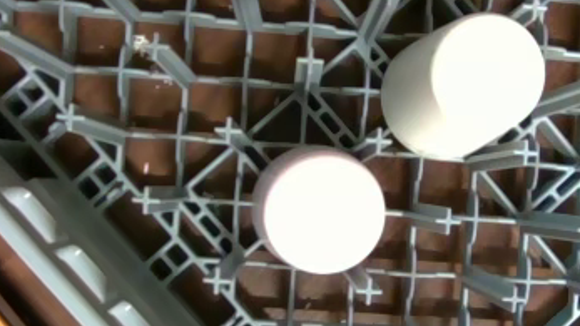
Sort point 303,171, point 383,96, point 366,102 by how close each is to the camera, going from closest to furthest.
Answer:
point 303,171, point 383,96, point 366,102

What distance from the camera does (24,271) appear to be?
0.359m

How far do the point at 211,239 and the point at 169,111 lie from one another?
87 millimetres

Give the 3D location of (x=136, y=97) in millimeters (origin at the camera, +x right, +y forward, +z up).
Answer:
(-97, 359, 41)

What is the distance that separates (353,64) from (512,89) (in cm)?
12.0

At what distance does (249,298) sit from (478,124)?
7.25 inches

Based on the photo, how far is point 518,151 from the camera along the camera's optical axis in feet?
1.013

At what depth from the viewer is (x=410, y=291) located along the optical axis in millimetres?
344

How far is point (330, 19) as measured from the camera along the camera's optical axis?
35.3 cm

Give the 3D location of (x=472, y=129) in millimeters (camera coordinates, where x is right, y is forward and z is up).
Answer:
(89, 259, 16)

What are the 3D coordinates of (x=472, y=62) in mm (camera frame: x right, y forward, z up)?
(87, 255, 48)

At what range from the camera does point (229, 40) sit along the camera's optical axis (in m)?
0.360

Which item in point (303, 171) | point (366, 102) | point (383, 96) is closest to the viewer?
point (303, 171)

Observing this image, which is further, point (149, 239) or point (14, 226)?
point (149, 239)

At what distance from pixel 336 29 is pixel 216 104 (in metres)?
0.090

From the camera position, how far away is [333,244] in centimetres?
25.0

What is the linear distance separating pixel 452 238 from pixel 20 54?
0.284m

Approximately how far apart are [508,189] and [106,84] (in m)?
0.269

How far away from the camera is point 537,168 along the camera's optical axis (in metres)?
0.337

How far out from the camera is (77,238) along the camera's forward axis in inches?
11.77

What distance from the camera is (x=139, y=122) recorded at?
1.176 ft

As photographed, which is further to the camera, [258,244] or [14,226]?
[258,244]

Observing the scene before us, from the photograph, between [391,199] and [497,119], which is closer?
[497,119]
